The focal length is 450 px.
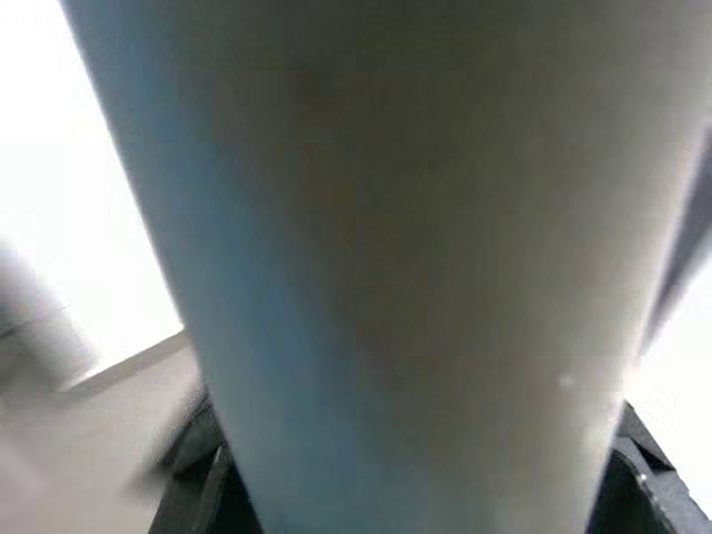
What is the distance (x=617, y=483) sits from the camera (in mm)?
64

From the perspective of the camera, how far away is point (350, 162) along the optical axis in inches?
1.53

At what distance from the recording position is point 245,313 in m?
0.05

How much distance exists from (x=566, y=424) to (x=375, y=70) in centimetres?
4.9

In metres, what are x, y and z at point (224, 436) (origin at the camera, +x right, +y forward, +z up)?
(-0.019, 0.065, -0.025)

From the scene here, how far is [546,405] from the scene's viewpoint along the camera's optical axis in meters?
0.05

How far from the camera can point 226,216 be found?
43 mm

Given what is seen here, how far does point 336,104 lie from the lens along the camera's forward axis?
0.124ft

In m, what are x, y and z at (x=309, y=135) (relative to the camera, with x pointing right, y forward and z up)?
(-0.004, 0.038, 0.011)

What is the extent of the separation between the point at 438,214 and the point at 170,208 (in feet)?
0.09

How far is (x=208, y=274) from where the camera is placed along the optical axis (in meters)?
0.05

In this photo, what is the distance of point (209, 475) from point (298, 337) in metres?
0.03

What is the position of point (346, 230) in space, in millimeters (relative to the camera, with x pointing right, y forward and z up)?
(-1, 41, 3)

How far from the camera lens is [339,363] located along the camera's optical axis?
0.158ft

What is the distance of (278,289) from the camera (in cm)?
4.5

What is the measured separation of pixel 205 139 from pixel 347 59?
14 millimetres

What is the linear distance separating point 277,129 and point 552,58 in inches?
0.95
